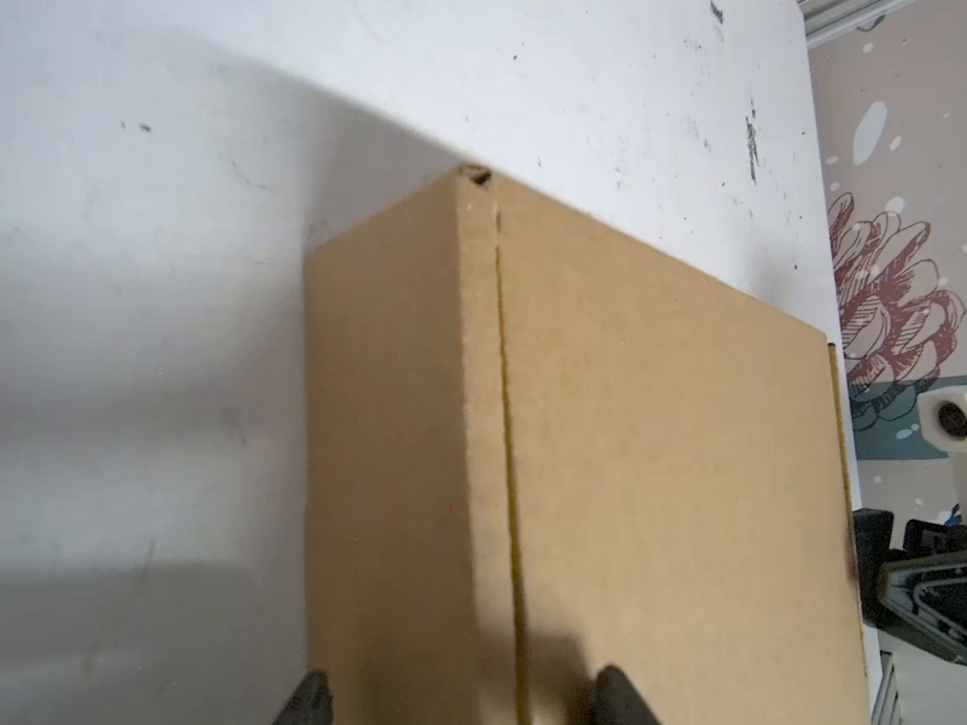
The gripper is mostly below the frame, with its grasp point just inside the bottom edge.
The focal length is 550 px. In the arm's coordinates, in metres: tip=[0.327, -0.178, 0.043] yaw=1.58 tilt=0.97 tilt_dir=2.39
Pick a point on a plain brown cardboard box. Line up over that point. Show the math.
Plain brown cardboard box: at (582, 498)
Going straight down, the gripper lands at: (452, 696)
Gap right in the picture: about 0.021 m
Gap up in the picture: about 0.031 m
Picture right, in the arm's axes = (cos(yaw), sin(yaw)) = (cos(1.58), sin(1.58)) = (-0.009, 1.000)
Picture up, in the arm's axes = (-sin(yaw), cos(yaw)) = (-1.000, -0.009)
Move = gap right * picture right + gap up * picture up = 0.021 * (-0.009, 1.000) + 0.031 * (-1.000, -0.009) = (-0.031, 0.021) m
Goal = tip + move = (0.327, -0.178) + (-0.031, 0.021) = (0.296, -0.157) m
Length of the move = sqrt((-0.031)^2 + 0.021^2) = 0.037 m
Lined up to begin with (within 0.02 m)? 0.037 >= 0.02, so no
